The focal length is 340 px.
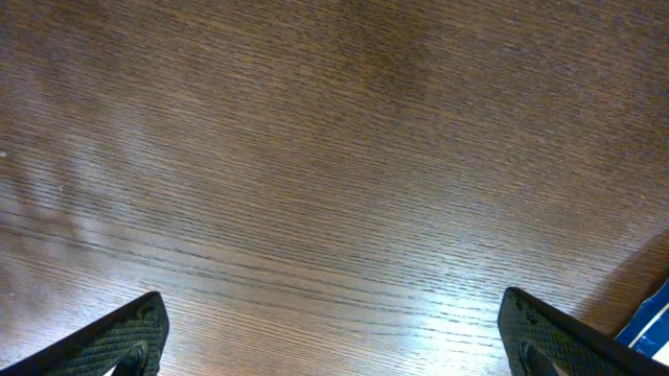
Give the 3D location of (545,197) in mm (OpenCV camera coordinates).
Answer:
(87, 4, 141)

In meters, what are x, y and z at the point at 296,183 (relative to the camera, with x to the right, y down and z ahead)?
(-0.017, -0.002, 0.147)

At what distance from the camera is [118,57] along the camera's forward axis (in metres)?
0.132

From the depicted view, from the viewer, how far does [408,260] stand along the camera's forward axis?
157 millimetres

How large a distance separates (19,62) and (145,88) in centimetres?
5.2

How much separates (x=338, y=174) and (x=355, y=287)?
5.8cm

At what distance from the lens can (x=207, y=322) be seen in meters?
0.180

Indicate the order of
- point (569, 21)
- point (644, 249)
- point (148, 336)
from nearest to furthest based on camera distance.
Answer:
point (148, 336) → point (569, 21) → point (644, 249)

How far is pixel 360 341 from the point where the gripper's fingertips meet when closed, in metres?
0.095

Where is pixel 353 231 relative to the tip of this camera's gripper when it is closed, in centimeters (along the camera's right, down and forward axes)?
(0.9, -1.5, 5.8)

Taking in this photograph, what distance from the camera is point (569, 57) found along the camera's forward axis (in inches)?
4.75

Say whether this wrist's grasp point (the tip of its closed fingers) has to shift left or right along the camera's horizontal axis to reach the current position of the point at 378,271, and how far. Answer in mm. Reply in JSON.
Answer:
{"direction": "right", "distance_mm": 21}

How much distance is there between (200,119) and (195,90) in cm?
1.2

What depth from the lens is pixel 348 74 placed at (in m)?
0.128

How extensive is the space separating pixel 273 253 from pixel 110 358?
91mm

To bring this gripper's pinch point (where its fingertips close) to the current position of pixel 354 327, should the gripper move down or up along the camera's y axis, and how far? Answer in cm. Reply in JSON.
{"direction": "down", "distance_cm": 3.7}

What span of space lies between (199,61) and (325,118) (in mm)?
54

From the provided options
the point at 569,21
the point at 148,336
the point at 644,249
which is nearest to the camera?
the point at 148,336

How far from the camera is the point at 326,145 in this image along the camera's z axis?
13.9cm

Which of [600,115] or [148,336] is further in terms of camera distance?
[600,115]

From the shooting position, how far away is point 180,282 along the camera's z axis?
171mm

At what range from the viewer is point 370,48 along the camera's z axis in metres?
0.124

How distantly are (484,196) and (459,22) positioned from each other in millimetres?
69

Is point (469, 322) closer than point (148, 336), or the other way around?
point (148, 336)

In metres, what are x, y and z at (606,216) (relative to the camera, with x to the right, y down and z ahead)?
(0.114, 0.012, 0.142)

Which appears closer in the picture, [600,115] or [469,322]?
[600,115]

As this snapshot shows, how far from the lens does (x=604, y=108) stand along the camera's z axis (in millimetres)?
126
